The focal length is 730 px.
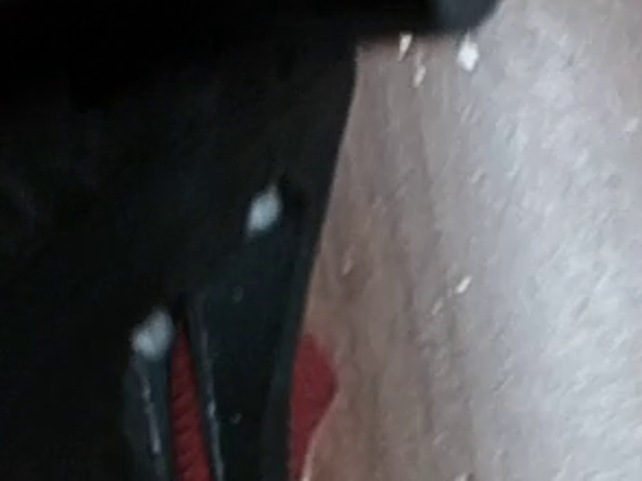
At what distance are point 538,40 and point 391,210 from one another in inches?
1.92

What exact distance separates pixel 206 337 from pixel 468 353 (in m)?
0.06

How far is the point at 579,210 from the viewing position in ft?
0.45

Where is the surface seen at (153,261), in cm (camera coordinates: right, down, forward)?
(-1.2, 0.1, 5.2)

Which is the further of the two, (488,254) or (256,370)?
(488,254)

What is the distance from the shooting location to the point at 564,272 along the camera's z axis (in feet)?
0.44

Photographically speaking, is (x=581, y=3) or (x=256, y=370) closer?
(x=256, y=370)

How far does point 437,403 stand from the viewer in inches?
5.02

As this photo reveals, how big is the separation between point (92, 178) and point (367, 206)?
95mm

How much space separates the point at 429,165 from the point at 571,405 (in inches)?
2.05

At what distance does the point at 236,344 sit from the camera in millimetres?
89

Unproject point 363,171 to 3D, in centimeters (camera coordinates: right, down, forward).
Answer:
(0.8, -1.3, 13.8)

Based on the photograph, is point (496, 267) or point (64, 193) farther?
point (496, 267)

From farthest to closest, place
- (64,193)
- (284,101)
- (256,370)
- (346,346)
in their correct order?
(346,346)
(256,370)
(284,101)
(64,193)

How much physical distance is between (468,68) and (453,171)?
0.074ft

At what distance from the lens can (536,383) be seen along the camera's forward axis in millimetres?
128

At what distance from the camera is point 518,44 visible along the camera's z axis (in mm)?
145

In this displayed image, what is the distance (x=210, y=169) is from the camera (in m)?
0.06

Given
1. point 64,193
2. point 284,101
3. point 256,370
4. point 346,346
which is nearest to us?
point 64,193

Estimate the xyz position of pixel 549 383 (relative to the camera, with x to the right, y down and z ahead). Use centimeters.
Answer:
(4.2, 2.5, 12.8)

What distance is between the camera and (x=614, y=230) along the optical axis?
13.5cm

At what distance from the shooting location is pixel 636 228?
135 millimetres

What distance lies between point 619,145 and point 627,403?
51 mm
